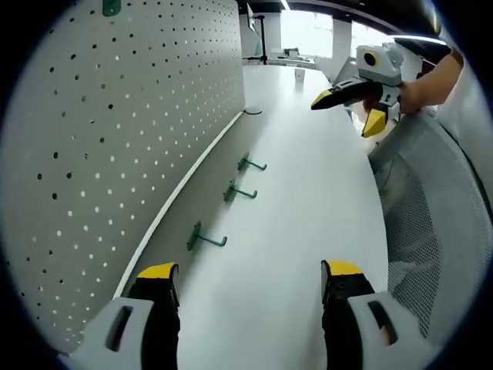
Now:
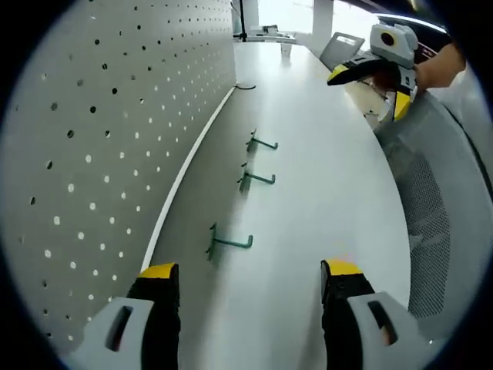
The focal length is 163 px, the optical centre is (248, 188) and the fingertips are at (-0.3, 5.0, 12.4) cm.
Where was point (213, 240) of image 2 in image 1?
[195, 236]
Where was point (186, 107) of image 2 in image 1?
[191, 129]
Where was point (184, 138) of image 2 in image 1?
[187, 155]
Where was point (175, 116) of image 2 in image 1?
[180, 135]
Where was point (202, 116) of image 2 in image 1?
[206, 137]
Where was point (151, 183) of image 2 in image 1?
[146, 198]
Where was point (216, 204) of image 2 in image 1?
[204, 210]
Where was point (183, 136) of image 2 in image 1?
[186, 154]
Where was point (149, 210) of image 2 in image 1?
[142, 220]
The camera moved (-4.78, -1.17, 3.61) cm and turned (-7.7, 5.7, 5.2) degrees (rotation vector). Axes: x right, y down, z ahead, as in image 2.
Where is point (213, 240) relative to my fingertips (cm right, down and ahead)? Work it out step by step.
Match in image 1: (195, 236)
Lens distortion: small
Corrected for the turn = (195, 236) rotated by (7.7, -5.7, -5.2) degrees = (182, 220)
Shift in x = 182 - 213 = -31 px
Pixels from centre = 182 - 248 = -66 px
Depth = (focal length * move right - pixels from centre * move ahead) / shift = (163 * (-4.78) - (-66) * 3.61) / (-31) = (-779.14 - (-238.26)) / (-31) = -540.88 / (-31) = 17.4 cm
Right of the camera ~ -4.0 cm
Down from the camera ~ 5.9 cm
Offset = (right, down, depth) - fingertips = (-4.0, 5.9, 17.4) - (-0.3, 5.0, 12.4) = (-3.7, 0.9, 5.0) cm
Between the fingers? no
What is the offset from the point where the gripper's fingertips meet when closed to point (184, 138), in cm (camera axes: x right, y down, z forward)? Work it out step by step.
Match in image 1: (187, 155)
Lens distortion: small
Corrected for the turn = (187, 155) rotated by (7.7, -5.7, -5.2) degrees = (161, 136)
Shift in x = 161 - 184 = -23 px
Pixels from centre = 161 - 248 = -87 px
Depth = (focal length * move right - pixels from centre * move ahead) / shift = (163 * (-4.78) - (-87) * 3.61) / (-23) = (-779.14 - (-314.07)) / (-23) = -465.07 / (-23) = 20.2 cm
Right of the camera ~ -8.7 cm
Down from the camera ~ -6.8 cm
Offset = (right, down, depth) - fingertips = (-8.7, -6.8, 20.2) - (-0.3, 5.0, 12.4) = (-8.4, -11.8, 7.8) cm
Between the fingers? no
